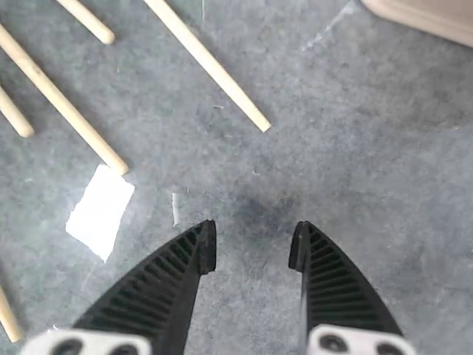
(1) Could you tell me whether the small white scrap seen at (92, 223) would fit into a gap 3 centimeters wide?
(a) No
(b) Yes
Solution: (b) Yes
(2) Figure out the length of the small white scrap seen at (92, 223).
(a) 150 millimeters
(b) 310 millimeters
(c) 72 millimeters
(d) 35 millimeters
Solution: (d) 35 millimeters
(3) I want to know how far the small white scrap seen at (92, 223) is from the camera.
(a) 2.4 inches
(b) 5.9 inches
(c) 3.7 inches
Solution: (b) 5.9 inches
